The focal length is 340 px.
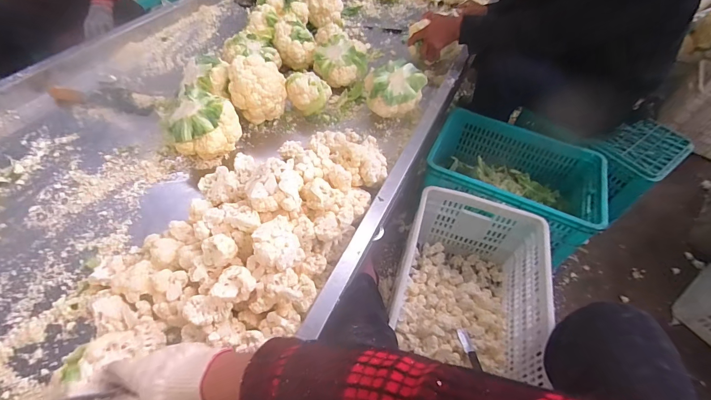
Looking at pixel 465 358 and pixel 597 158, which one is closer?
pixel 465 358

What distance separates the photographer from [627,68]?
3.598ft

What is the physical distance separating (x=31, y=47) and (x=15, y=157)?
2.099 ft

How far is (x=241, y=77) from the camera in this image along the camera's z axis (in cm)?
84.1

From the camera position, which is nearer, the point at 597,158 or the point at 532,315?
the point at 532,315

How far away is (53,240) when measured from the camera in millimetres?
688

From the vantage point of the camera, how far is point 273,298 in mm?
557

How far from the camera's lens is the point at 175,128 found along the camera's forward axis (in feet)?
2.52

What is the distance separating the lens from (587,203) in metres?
1.09

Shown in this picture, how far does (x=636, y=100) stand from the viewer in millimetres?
1142

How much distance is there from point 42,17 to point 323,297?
144.5cm

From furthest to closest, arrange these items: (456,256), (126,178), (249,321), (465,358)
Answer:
(456,256) > (465,358) > (126,178) > (249,321)

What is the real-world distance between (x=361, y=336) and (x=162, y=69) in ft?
3.41

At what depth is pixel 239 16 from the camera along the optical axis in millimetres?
1350

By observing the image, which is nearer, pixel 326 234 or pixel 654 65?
pixel 326 234

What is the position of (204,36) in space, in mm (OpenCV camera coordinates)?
(-537, -582, 1218)

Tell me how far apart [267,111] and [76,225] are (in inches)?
19.02

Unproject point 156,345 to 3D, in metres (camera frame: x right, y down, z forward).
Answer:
(-0.319, 0.233, 0.547)

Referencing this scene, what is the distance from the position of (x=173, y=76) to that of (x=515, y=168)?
1193 millimetres

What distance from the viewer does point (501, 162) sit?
1242 millimetres

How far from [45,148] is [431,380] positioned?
1.05 m

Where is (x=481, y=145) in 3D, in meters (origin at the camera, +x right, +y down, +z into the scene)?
(0.463, -0.201, 1.254)

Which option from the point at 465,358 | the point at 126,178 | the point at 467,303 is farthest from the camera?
the point at 467,303
